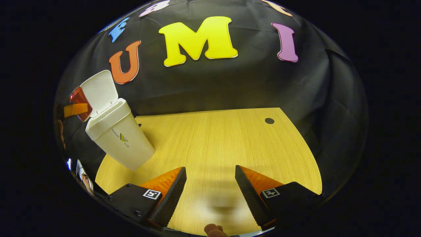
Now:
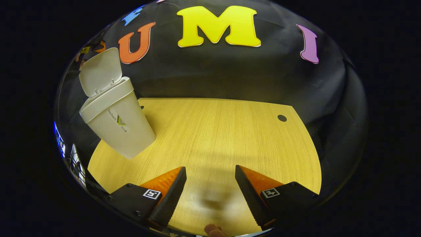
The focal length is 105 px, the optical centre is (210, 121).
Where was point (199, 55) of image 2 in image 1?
[184, 72]
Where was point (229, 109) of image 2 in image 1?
[218, 119]
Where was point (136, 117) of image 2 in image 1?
[135, 133]
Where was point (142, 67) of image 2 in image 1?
[135, 87]
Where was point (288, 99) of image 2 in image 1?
[274, 102]
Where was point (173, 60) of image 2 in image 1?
[161, 79]
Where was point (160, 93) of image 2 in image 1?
[155, 110]
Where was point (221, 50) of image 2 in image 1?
[203, 65]
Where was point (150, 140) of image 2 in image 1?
[150, 153]
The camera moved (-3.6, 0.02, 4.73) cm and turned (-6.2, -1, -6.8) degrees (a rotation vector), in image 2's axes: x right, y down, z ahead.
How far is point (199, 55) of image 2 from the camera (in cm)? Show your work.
Same point in image 1: (184, 72)
Lens distortion: too large to triangulate
Estimated depth ~ 36.7 cm
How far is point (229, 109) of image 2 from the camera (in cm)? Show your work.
Same point in image 1: (218, 119)
Lens distortion: small
Corrected for the turn = (218, 119) rotated by (6.2, 1, 6.8) degrees = (221, 109)
Parallax in x = 221 - 229 = -8 px, too small to triangulate
Estimated depth ~ 50.9 cm
